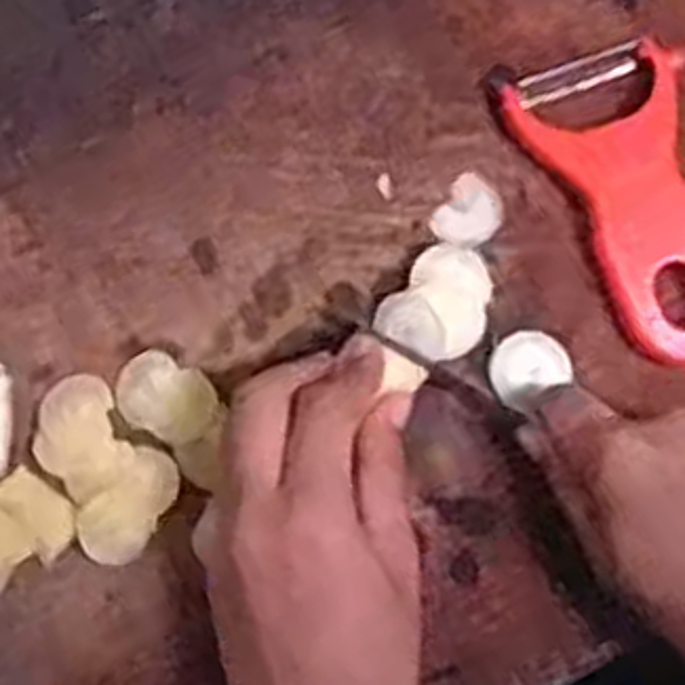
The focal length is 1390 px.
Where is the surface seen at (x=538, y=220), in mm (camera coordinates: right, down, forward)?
(69, -43, 496)

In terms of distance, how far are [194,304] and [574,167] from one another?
5.51 inches

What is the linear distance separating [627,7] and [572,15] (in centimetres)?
2.0

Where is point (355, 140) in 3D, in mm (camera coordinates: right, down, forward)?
(5, -73, 498)

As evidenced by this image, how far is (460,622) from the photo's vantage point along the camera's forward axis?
477 mm

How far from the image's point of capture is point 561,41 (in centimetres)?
50.3

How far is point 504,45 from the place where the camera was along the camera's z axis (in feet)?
1.654

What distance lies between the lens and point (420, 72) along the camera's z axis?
1.650 ft

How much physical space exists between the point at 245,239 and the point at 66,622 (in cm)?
14.3

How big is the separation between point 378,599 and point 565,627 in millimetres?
88

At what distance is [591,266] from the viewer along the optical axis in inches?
19.47

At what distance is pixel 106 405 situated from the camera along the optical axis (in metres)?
0.471

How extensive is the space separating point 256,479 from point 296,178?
4.92 inches

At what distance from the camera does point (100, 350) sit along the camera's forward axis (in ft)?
1.570

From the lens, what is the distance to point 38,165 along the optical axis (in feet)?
1.609

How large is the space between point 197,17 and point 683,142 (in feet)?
0.594

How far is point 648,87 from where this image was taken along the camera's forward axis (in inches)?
19.33

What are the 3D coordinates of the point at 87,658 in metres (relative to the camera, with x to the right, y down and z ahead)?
(-0.083, 0.103, 0.460)
